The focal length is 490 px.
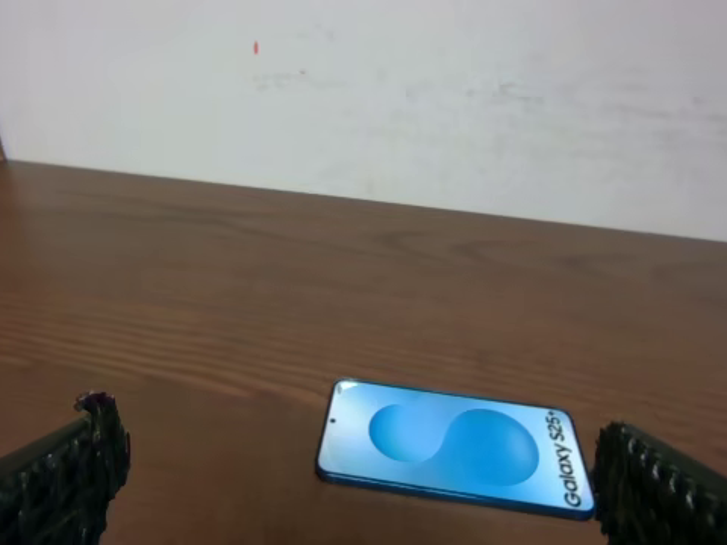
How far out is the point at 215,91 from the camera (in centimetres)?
58.1

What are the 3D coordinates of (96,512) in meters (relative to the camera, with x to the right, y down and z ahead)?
(-0.049, 0.044, 0.090)

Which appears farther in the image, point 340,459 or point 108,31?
point 108,31

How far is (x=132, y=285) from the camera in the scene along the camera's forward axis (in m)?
0.422

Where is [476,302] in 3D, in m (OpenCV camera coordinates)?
(0.101, 0.026, 0.441)

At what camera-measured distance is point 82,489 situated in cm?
8.5

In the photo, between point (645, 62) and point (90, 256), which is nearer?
point (90, 256)

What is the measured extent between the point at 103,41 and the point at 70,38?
4.2cm

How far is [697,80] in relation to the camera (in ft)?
1.677

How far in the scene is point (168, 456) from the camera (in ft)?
0.917

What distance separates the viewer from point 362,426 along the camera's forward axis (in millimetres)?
301

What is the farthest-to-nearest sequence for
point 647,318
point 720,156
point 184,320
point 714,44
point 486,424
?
point 720,156 > point 714,44 > point 647,318 > point 184,320 > point 486,424

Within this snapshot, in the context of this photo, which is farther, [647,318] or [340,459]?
[647,318]

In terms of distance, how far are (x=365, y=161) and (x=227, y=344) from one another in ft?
1.038

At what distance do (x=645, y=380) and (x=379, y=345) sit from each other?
0.659 feet

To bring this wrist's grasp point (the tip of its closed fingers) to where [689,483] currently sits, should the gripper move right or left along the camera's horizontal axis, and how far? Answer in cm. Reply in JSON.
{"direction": "right", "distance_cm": 4.8}

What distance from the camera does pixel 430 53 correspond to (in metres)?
0.533

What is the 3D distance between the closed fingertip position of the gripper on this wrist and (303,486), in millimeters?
197

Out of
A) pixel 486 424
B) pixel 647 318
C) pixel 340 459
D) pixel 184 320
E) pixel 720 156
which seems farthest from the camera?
pixel 720 156

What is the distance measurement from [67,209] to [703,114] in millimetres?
697

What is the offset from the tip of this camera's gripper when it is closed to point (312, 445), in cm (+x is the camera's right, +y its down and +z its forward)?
(-2.9, 7.0, 19.9)

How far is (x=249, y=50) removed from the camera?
554 millimetres

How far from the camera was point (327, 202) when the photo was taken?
0.603 meters

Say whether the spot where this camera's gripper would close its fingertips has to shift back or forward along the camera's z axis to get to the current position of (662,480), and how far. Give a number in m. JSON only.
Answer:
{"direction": "back", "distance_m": 0.019}

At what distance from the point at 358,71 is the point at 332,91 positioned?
0.122 feet

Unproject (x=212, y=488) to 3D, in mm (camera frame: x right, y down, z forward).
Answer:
(-82, 117, 265)

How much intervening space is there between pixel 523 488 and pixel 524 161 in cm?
40.3
